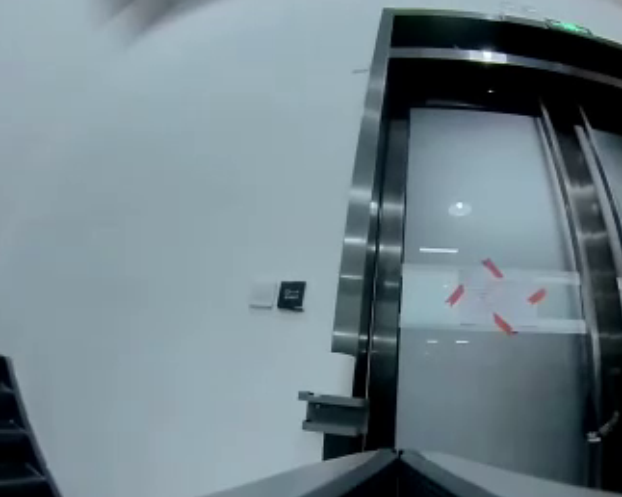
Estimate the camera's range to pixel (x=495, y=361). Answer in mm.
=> About 776 mm.
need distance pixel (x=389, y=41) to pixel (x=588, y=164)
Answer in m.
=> Straight line: 1.21 m.
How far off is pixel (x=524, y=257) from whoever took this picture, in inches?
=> 36 in from the camera.
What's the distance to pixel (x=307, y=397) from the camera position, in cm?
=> 64 cm from the camera.
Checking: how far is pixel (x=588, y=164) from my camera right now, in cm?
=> Pixel (x=588, y=164) sits about 98 cm away.
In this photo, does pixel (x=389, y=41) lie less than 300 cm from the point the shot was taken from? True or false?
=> True
